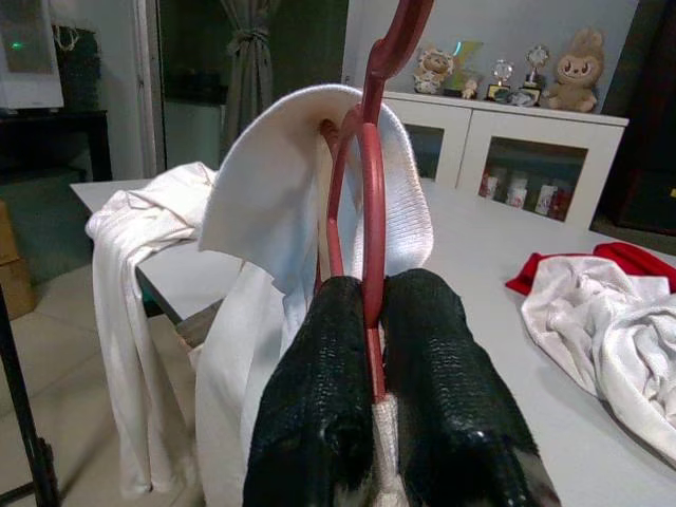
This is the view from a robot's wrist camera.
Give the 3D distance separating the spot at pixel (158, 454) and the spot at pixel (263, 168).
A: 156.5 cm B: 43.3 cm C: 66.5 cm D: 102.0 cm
C: 66.5 cm
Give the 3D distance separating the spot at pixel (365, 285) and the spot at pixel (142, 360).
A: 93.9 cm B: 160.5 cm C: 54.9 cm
C: 54.9 cm
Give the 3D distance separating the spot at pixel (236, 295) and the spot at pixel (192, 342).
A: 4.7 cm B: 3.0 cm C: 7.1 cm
C: 7.1 cm
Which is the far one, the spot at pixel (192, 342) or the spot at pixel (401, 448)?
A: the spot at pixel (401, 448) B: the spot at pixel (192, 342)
B: the spot at pixel (192, 342)
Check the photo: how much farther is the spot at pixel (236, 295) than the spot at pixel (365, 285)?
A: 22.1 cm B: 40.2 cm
A: 22.1 cm
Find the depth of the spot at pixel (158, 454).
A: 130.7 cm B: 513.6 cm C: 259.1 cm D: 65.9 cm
D: 65.9 cm
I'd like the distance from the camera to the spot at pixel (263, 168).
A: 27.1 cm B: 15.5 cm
B: 15.5 cm
